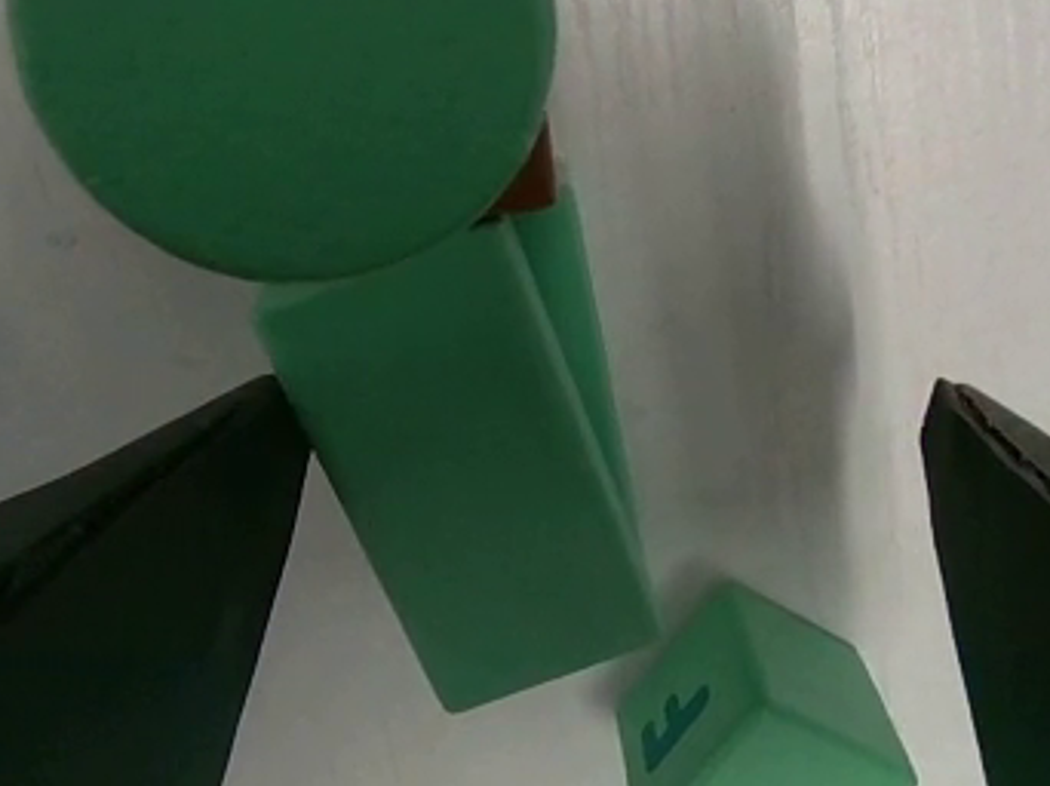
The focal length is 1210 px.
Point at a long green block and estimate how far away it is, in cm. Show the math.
Position in the image: (477, 486)
Edges: (343, 505), (613, 424)
Apparent size = √((613 - 343)² + (505 - 424)²) = 282 px
Real size ≈ 3.3 cm
Distance from the camera = focal length · real size / apparent size = 1210 · 3.3 / 282 = 14.2 cm
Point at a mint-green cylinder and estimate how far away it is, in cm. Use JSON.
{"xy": [280, 7], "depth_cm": 6.3}
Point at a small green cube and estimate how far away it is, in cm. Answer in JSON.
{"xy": [769, 744], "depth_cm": 16.2}
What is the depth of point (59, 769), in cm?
9.0
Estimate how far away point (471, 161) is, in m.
0.068
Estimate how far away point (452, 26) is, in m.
0.065
